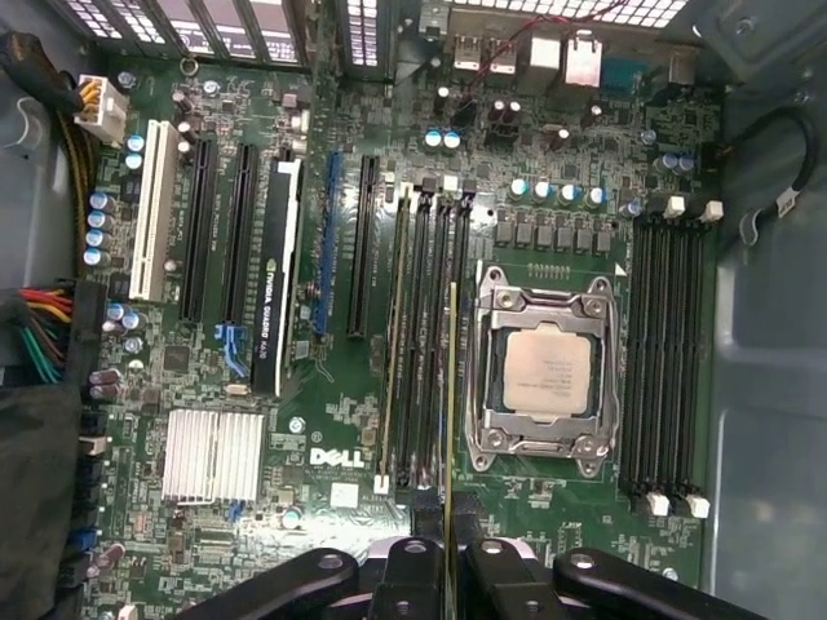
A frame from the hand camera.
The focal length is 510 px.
- If you widened the canvas to add room next to the processor socket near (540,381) on the side away from the silver heatsink, which edge would you extend, right or left?
- Right
- Does a rightward nudge carry the processor socket toward the centre or away from the centre of the image?
- Away from the centre
